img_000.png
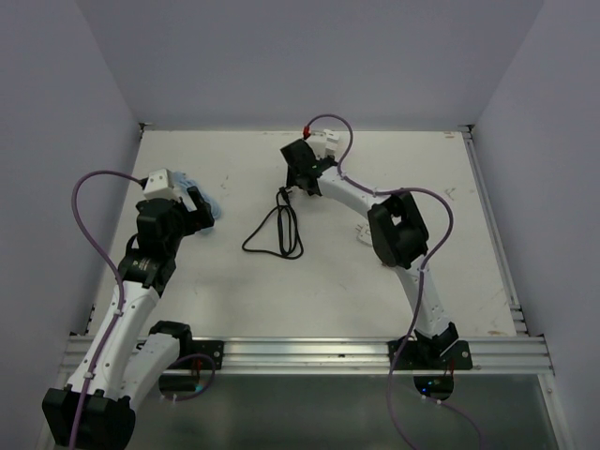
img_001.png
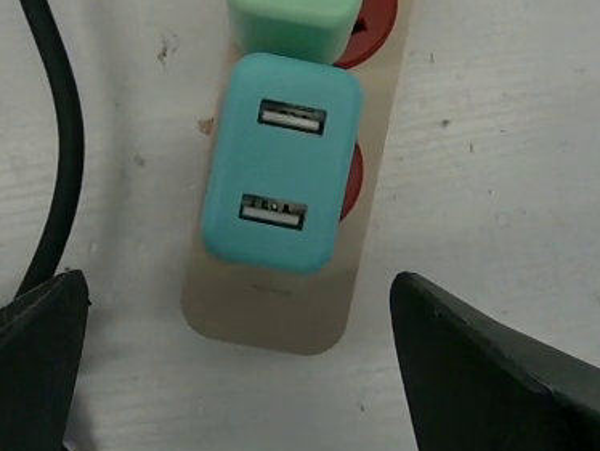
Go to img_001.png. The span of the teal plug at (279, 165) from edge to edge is 26 mm.
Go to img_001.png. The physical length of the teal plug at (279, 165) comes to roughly 40 mm.
